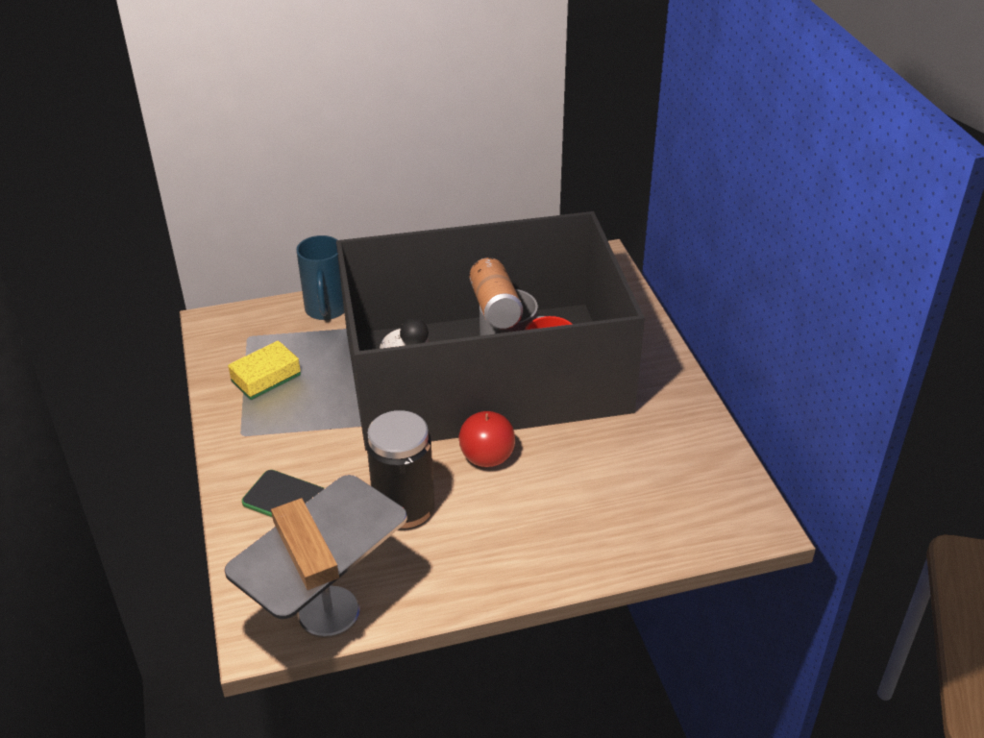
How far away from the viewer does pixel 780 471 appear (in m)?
1.61

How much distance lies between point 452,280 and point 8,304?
65.7 centimetres

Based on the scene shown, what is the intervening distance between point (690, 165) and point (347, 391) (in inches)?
24.14

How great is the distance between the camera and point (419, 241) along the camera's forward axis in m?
1.67

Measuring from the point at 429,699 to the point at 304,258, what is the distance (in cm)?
103.7

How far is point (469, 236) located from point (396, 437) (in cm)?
41.4

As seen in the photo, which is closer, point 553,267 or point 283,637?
point 283,637

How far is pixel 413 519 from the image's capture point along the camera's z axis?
1.44 metres

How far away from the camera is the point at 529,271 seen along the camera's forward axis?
174.3 cm

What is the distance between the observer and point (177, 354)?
314.8 centimetres

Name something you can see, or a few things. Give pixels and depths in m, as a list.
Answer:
- ball (413, 332): 1.587 m
- can (496, 294): 1.541 m

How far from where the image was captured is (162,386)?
9.993 feet

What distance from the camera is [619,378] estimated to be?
1.57 m

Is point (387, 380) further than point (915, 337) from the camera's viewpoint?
Yes

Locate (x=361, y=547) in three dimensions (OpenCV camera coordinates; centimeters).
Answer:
(-14.3, 19.6, 126.8)

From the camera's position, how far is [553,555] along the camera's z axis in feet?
4.67

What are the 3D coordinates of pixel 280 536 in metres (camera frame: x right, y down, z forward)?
(-0.235, 0.186, 1.280)

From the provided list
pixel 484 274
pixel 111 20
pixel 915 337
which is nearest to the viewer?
pixel 915 337
